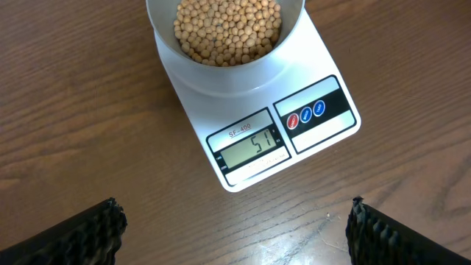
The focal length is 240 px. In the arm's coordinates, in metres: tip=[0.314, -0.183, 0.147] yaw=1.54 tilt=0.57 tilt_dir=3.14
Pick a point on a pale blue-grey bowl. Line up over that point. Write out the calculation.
Pale blue-grey bowl: pixel (220, 77)
Spot straight below the gripper: (239, 183)
Offset right in the picture ≈ -0.017 m
Offset up in the picture ≈ 0.093 m
Picture right, in the arm's axes = (cos(yaw), sin(yaw)) = (cos(1.54), sin(1.54)) = (0.031, 1.000)
Picture up, in the arm's axes = (-sin(yaw), cos(yaw)) = (-1.000, 0.031)
Move = offset right × picture right + offset up × picture up = -0.017 × (0.031, 1.000) + 0.093 × (-1.000, 0.031) = (-0.094, -0.014) m
Target = tip + move = (0.314, -0.183) + (-0.094, -0.014) = (0.220, -0.197) m
Distance to move = √((-0.094)² + (-0.014)²) = 0.095 m
Lined up already (within 0.02 m)? 0.095 ≥ 0.02, so no
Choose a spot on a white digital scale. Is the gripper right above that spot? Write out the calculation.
White digital scale: pixel (323, 136)
Spot straight below the gripper: (239, 183)
Offset right in the picture ≈ 0.082 m
Offset up in the picture ≈ 0.046 m
Picture right, in the arm's axes = (cos(yaw), sin(yaw)) = (cos(1.54), sin(1.54)) = (0.031, 1.000)
Picture up, in the arm's axes = (-sin(yaw), cos(yaw)) = (-1.000, 0.031)
Move = offset right × picture right + offset up × picture up = 0.082 × (0.031, 1.000) + 0.046 × (-1.000, 0.031) = (-0.043, 0.083) m
Target = tip + move = (0.314, -0.183) + (-0.043, 0.083) = (0.271, -0.100) m
Distance to move = √((-0.043)² + 0.083²) = 0.093 m
Lined up (within 0.02 m)? 0.093 ≥ 0.02, so no
